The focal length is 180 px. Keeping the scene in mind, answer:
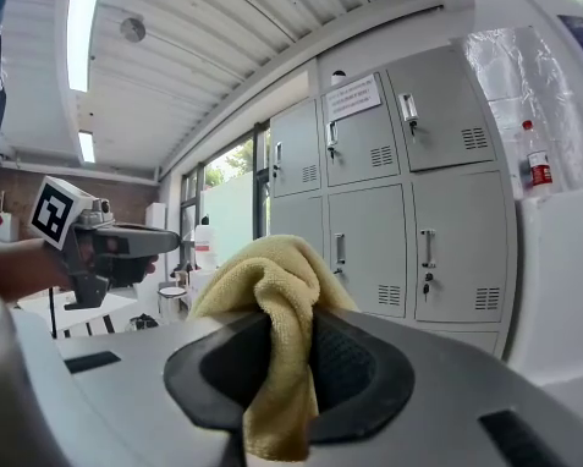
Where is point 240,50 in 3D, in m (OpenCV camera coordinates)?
(-0.502, -1.722, 1.235)

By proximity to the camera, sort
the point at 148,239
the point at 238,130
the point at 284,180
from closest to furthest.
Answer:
1. the point at 148,239
2. the point at 284,180
3. the point at 238,130

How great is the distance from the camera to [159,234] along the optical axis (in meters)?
0.209

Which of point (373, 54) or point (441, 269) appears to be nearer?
point (441, 269)

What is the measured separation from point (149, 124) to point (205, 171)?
1289 millimetres

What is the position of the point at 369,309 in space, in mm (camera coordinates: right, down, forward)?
(262, 263, 583)

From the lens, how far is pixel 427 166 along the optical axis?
0.452m

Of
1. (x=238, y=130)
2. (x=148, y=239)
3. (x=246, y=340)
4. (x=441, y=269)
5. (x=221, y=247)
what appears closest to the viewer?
(x=246, y=340)

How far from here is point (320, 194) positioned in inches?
27.64

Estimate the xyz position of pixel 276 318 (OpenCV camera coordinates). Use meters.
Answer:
(-0.008, 0.044, 0.093)

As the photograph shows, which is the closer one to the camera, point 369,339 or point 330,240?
point 369,339

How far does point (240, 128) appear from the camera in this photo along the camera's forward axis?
2.158m

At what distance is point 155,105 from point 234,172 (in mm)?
1472

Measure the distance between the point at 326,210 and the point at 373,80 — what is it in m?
0.546

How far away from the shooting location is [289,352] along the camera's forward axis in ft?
0.305

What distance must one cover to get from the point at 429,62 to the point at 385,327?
0.817m

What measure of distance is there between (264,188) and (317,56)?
1449 millimetres

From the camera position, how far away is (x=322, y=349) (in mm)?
90

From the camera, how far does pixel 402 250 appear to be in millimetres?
516

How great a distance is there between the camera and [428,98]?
41.7 centimetres

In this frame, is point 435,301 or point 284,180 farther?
point 284,180

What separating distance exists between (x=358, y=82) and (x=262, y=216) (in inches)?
65.42

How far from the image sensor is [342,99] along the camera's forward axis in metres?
0.616
